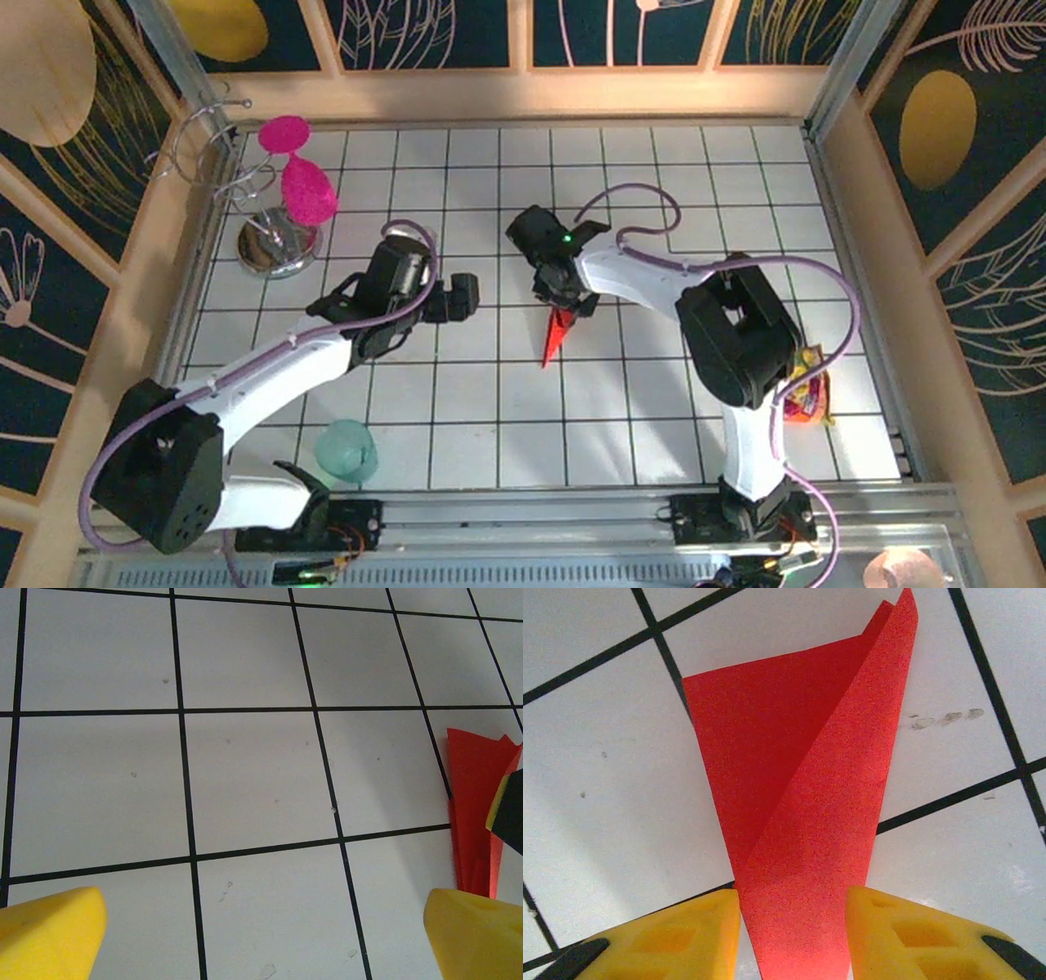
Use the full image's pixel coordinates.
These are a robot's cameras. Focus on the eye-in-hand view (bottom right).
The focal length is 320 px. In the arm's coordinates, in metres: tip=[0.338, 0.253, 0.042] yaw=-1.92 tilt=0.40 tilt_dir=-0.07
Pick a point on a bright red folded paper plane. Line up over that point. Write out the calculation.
Bright red folded paper plane: pixel (801, 792)
Going straight down, the gripper lands at: (798, 874)
Error right in the image ≈ 0.001 m
Error up in the image ≈ 0.031 m
Image right, in the arm's axes = (cos(yaw), sin(yaw)) = (cos(-1.92), sin(-1.92)) = (-0.342, -0.940)
Image up, in the arm's axes = (-sin(yaw), cos(yaw)) = (0.940, -0.342)
Move = error right × image right + error up × image up = 0.001 × (-0.342, -0.940) + 0.031 × (0.940, -0.342) = (0.029, -0.012) m
New position = tip + move = (0.338, 0.253) + (0.029, -0.012) = (0.367, 0.241) m
Length of the move = √(0.029² + (-0.012)²) = 0.031 m
Lined up to begin with (within 0.02 m)? 0.031 ≥ 0.02, so no
